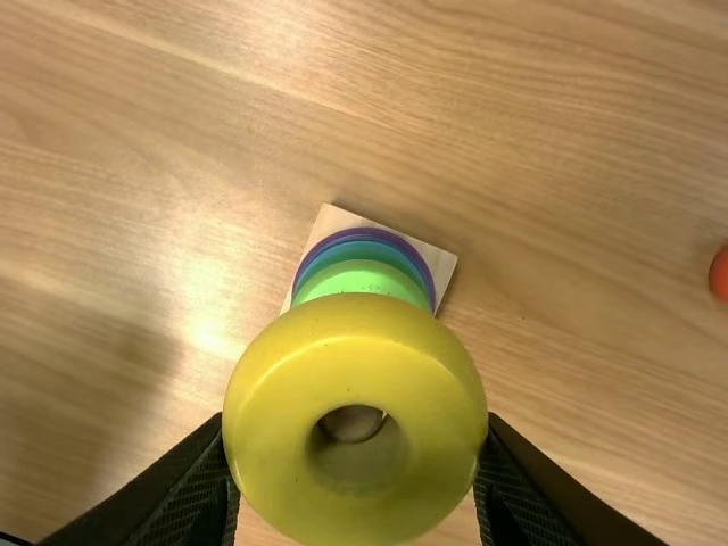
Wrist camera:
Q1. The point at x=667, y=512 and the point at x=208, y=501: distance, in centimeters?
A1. 32.6 cm.

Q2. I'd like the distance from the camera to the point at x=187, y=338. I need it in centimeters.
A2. 28.1 cm.

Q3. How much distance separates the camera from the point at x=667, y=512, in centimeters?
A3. 28.3 cm.

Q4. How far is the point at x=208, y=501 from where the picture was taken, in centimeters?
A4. 7.9 cm.

